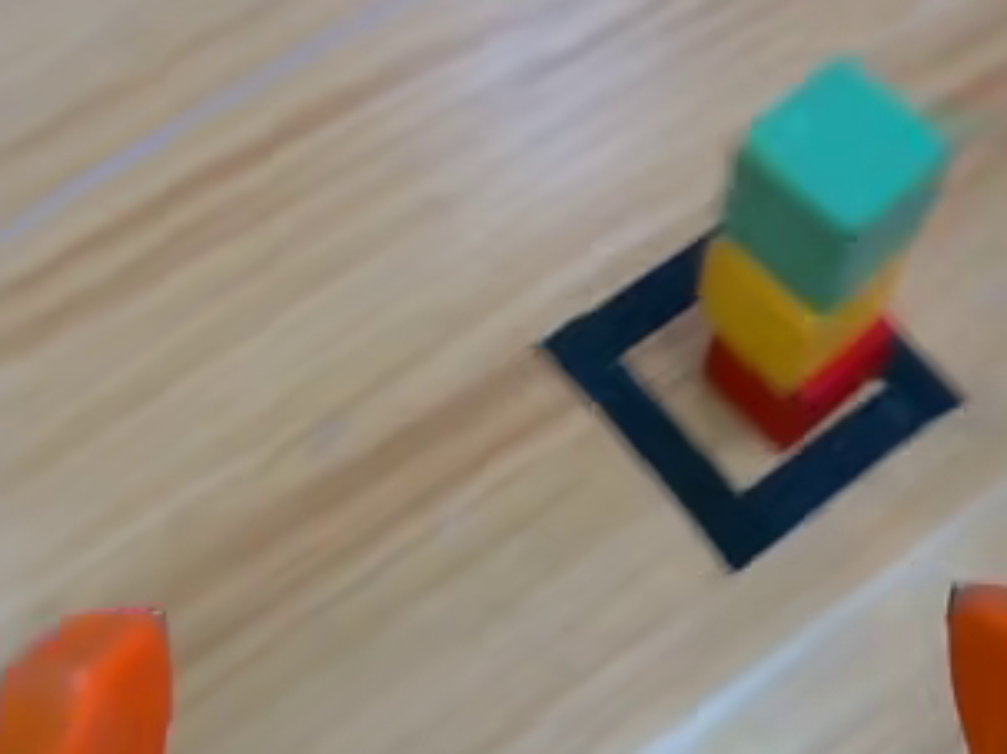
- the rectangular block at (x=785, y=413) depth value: 404 millimeters
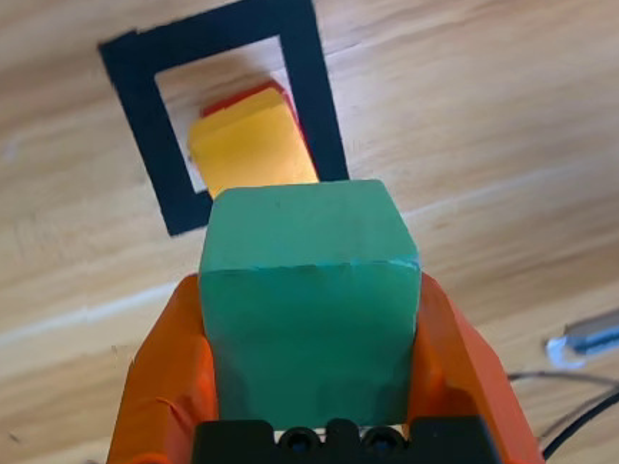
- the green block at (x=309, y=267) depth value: 106 millimeters
